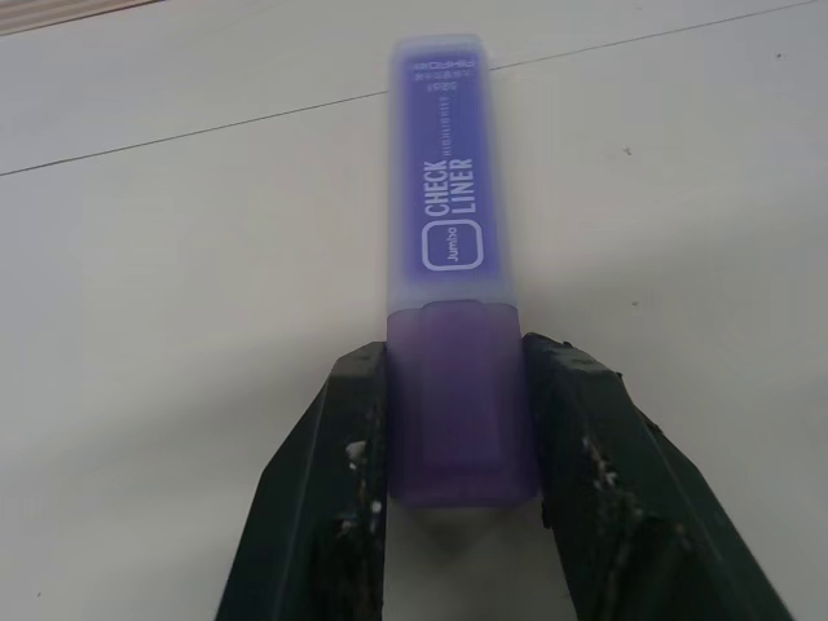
Q: For my lab report, what is the width of the marker (m)?
A: 0.023
Q: Camera distance of the marker (m)?
A: 0.081
